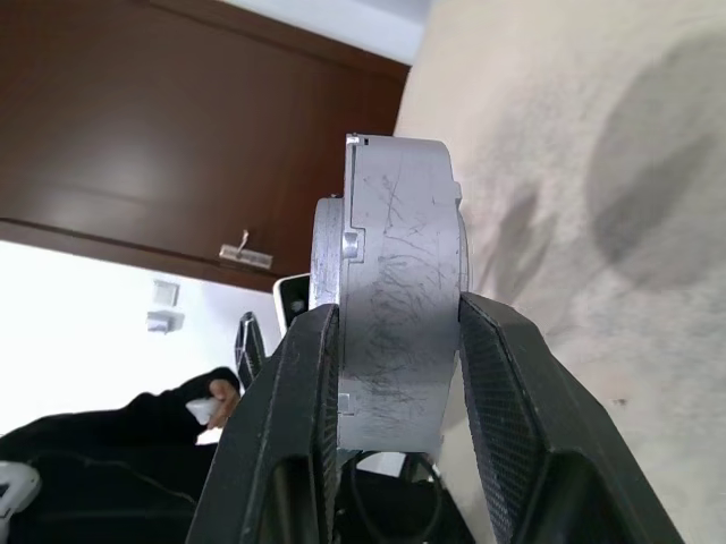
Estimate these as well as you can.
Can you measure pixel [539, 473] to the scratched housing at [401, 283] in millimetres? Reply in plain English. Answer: That's roughly 48 millimetres.
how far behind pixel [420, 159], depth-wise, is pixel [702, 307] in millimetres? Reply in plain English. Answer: That's about 59 millimetres.
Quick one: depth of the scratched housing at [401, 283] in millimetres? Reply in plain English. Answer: About 98 millimetres.
